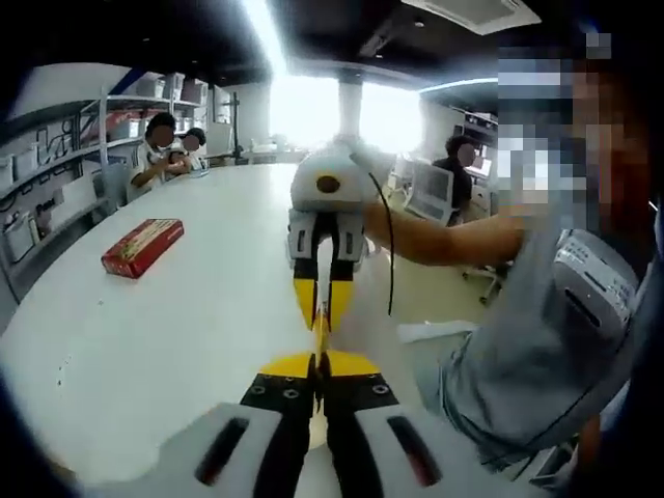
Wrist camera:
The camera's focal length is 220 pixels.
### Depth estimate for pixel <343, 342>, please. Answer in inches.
approximately 11.8 in

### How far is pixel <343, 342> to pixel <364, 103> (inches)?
approximately 200.7 in

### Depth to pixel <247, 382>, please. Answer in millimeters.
approximately 229 mm

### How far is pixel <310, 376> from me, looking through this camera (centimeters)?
approximately 8.9 cm

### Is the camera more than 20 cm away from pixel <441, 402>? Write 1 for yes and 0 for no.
1

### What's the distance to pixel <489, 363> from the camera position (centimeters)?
approximately 26.9 cm

